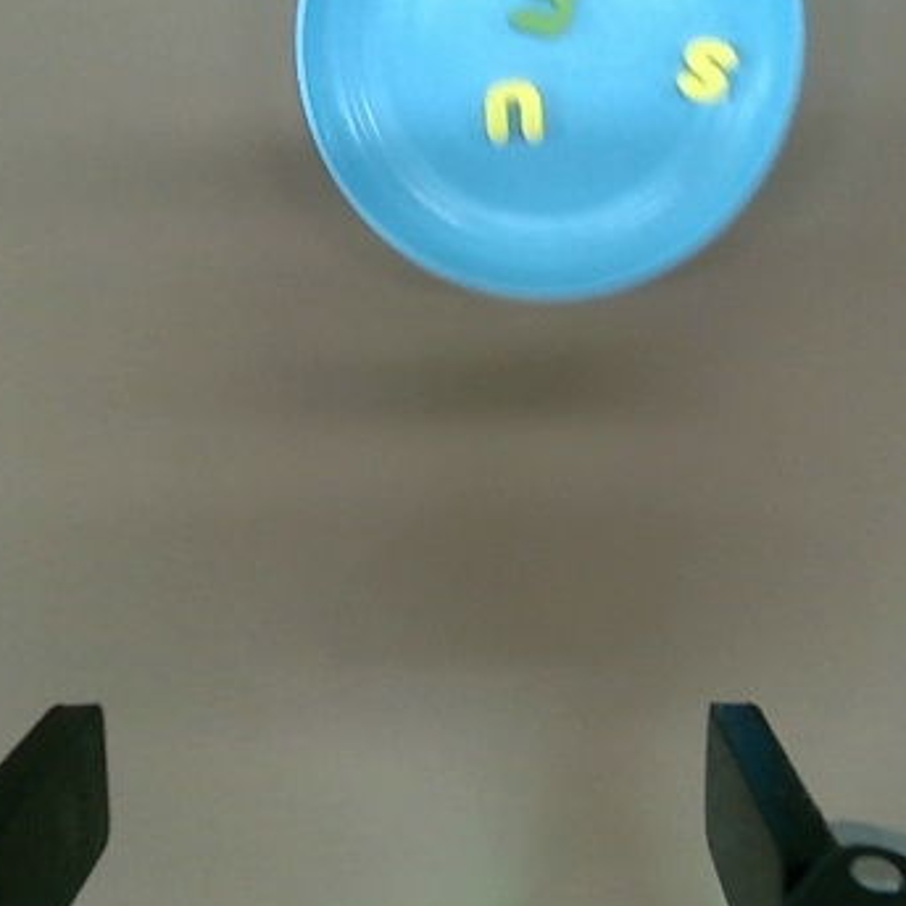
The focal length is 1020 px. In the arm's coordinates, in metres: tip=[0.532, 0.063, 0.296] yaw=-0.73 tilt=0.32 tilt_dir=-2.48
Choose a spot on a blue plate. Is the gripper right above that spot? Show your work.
Blue plate: pixel (551, 25)
Going straight down, the gripper lands at: (485, 218)
Gap right in the picture ~ 0.027 m
Gap up in the picture ~ 0.078 m
Picture right, in the arm's axes = (cos(yaw), sin(yaw)) = (cos(-0.73), sin(-0.73)) = (0.745, -0.667)
Picture up, in the arm's axes = (-sin(yaw), cos(yaw)) = (0.667, 0.745)
Move = gap right * picture right + gap up * picture up = 0.027 * (0.745, -0.667) + 0.078 * (0.667, 0.745) = (0.072, 0.040) m
New position = tip + move = (0.532, 0.063) + (0.072, 0.040) = (0.604, 0.103) m
Distance to move = sqrt(0.072**2 + 0.040**2) = 0.082 m
Lined up (within 0.02 m)? 0.082 >= 0.02, so no
